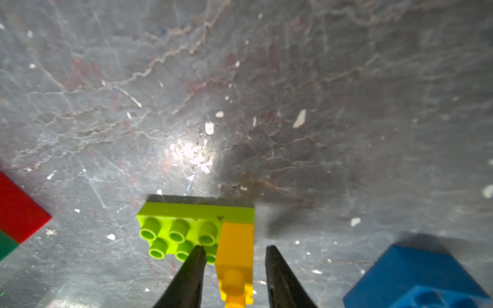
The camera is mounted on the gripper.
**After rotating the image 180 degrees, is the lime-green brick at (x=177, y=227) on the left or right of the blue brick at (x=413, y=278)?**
right

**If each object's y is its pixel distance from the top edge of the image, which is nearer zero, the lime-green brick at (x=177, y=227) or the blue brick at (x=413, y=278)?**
the lime-green brick

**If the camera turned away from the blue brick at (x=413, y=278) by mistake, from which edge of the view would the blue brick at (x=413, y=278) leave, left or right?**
right

